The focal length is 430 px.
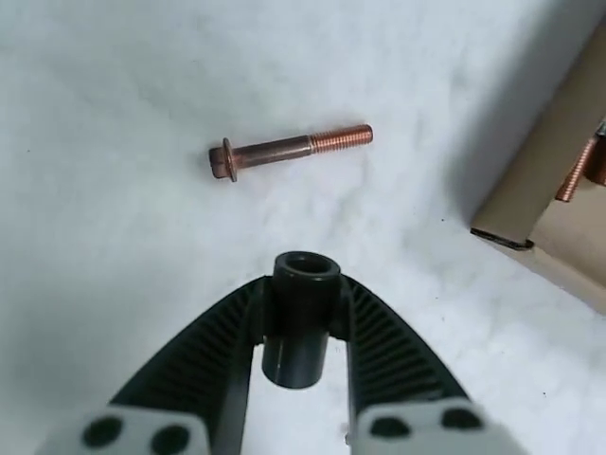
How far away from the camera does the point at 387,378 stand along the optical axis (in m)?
0.09

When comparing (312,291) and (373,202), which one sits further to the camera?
(373,202)

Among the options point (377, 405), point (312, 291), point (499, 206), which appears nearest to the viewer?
point (377, 405)

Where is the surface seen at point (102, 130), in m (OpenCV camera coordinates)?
(-0.096, -0.045, 0.197)

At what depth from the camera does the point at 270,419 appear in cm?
21.2

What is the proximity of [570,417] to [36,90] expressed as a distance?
30.0cm

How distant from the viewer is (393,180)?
20.0 cm

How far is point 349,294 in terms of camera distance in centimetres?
12.0

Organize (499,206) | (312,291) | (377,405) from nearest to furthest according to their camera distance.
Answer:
(377,405) → (312,291) → (499,206)

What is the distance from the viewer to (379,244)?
20.3 cm

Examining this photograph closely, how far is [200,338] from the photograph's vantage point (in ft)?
0.33

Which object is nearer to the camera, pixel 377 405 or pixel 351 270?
pixel 377 405

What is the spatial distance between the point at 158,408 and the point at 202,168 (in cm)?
13.5

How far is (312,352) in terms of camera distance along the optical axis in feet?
0.41

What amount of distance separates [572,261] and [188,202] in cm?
18.3

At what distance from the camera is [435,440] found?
0.241ft

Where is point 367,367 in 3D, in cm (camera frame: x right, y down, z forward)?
(1.2, 3.0, 9.3)

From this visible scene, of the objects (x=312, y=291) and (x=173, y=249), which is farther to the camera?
(x=173, y=249)

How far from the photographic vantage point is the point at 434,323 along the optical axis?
207 millimetres

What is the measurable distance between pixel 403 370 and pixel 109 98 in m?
0.18

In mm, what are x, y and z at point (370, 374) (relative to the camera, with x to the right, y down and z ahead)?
(13, 31, 90)

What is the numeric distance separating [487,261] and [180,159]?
0.500 feet

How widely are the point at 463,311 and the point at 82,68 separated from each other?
0.21 meters
